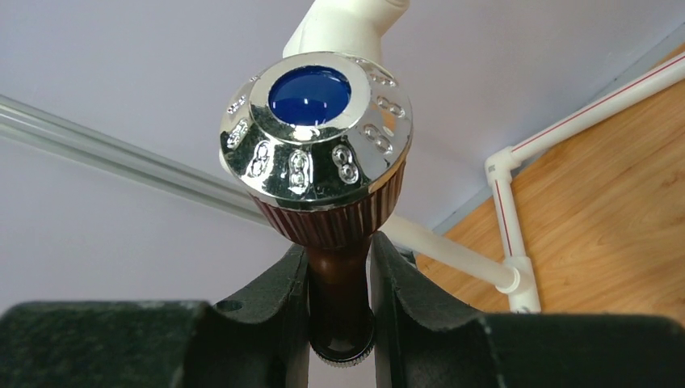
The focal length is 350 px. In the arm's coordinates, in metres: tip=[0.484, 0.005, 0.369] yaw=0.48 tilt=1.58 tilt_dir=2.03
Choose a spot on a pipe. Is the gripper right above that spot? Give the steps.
Pipe: at (666, 74)
Spot straight below the gripper: (676, 365)
Offset right in the image ≈ 0.137 m (measured in the arm's xy plane; from this camera angle, the point appears left of the landing spot)
Offset up in the image ≈ 0.261 m
Image right, in the arm's axes = (cos(yaw), sin(yaw)) = (cos(0.48), sin(0.48)) = (0.887, 0.462)
Image up, in the arm's axes = (-sin(yaw), cos(yaw)) = (-0.462, 0.887)
Move = offset right × image right + offset up × image up = 0.137 × (0.887, 0.462) + 0.261 × (-0.462, 0.887) = (0.001, 0.295) m
Target = tip + move = (0.484, 0.005) + (0.001, 0.295) = (0.485, 0.300) m
Length of the move = √(0.001² + 0.295²) = 0.295 m
Lined up (within 0.02 m)? 0.295 ≥ 0.02, so no
